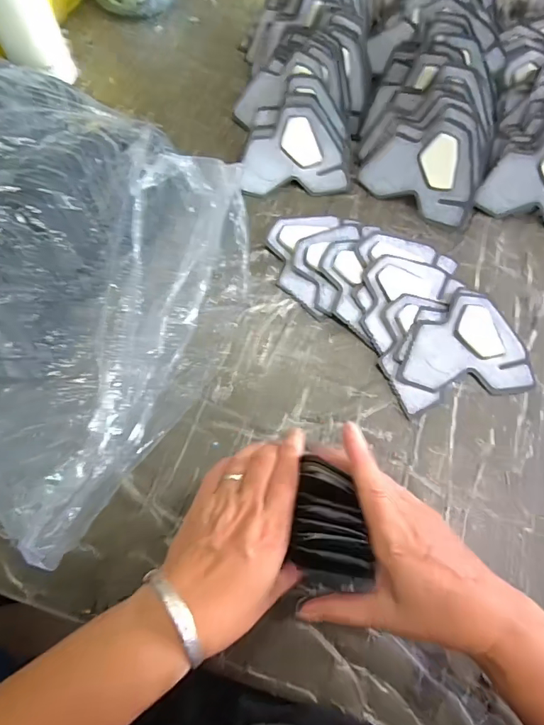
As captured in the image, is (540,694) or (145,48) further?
(145,48)

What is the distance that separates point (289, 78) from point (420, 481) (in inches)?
17.64

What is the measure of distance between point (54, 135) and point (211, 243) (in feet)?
0.61

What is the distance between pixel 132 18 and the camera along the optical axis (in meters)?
0.63

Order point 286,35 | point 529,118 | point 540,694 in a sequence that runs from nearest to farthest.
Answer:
1. point 540,694
2. point 529,118
3. point 286,35

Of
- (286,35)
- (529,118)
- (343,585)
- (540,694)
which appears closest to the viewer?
(540,694)

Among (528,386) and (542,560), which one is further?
(528,386)

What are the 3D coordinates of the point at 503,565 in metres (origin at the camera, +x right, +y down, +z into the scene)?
(0.196, 0.171, 0.384)

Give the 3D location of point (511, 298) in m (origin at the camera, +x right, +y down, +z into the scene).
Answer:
(0.251, -0.067, 0.469)

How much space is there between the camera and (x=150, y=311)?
1.451 feet

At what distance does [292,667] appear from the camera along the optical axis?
1.179 feet

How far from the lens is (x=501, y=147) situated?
0.49 meters

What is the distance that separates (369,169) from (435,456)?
32.3 cm

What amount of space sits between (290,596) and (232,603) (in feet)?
0.35

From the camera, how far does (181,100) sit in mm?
575

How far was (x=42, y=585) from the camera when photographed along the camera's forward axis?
37.6cm

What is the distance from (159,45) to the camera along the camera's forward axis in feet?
1.98

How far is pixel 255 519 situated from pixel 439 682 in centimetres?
20.2

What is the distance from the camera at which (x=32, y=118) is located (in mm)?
466

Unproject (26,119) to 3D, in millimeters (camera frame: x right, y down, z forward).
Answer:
(-245, -244, 463)

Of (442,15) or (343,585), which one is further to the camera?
(442,15)

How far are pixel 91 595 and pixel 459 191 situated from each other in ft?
1.70

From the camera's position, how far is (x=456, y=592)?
28.5 centimetres
